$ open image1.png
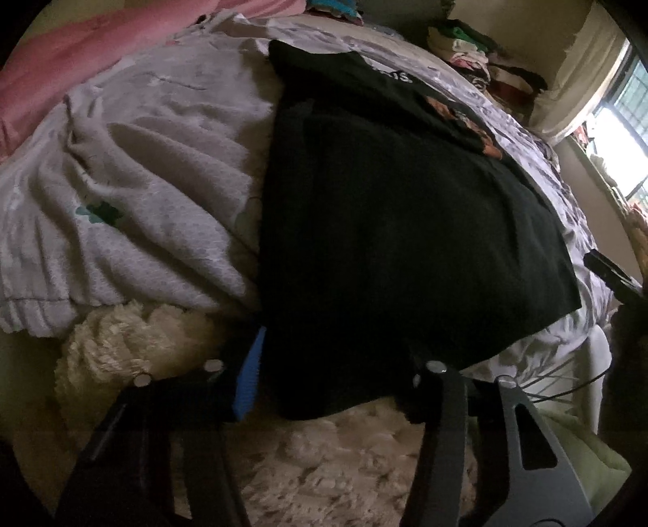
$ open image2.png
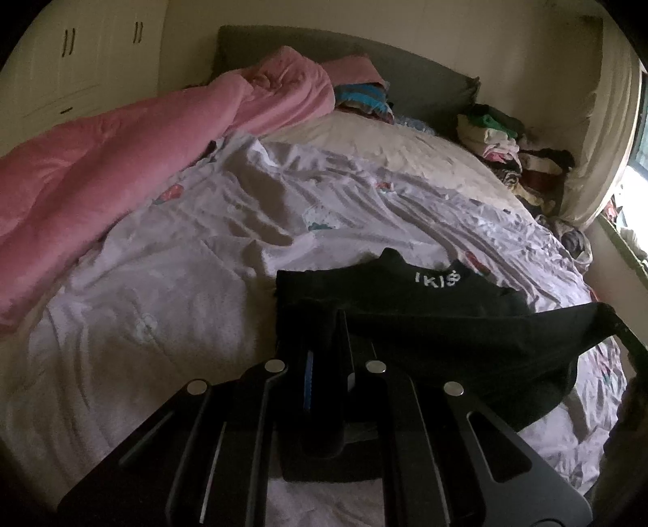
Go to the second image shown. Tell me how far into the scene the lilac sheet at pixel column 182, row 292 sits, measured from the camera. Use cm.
Its depth is about 24 centimeters.

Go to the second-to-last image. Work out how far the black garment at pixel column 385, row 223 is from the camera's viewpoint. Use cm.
Maybe 14 centimeters.

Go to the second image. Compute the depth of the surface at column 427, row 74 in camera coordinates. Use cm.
144 centimeters, roughly.

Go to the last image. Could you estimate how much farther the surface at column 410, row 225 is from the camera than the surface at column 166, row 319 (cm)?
Looks like 22 centimeters.

